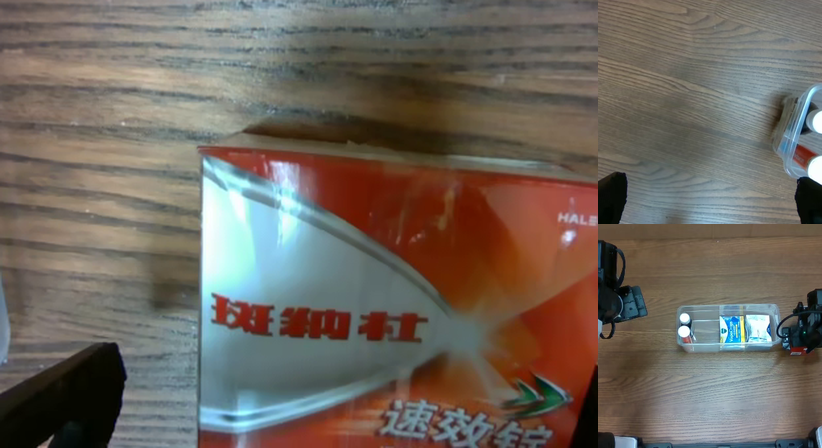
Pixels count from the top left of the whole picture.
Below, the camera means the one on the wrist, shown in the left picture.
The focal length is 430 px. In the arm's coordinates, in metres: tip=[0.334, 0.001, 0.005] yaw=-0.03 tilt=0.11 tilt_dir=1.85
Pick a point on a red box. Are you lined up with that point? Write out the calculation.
Red box: pixel (416, 304)
Spot straight below the gripper: (319, 368)
Gap right in the picture ≈ 0.016 m
Gap up in the picture ≈ 0.026 m
Picture right, in the arm's axes = (cos(yaw), sin(yaw)) = (cos(-0.03), sin(-0.03)) = (1.000, -0.030)
Picture up, in the arm's axes = (-sin(yaw), cos(yaw)) = (0.030, 1.000)
Move = gap right · picture right + gap up · picture up = 0.016 · (1.000, -0.030) + 0.026 · (0.030, 1.000) = (0.017, 0.026) m
Goal = tip + move = (0.334, 0.001) + (0.017, 0.026) = (0.351, 0.027) m
Distance to move = √(0.017² + 0.026²) = 0.031 m
Lined up (within 0.02 m)? 0.031 ≥ 0.02, so no
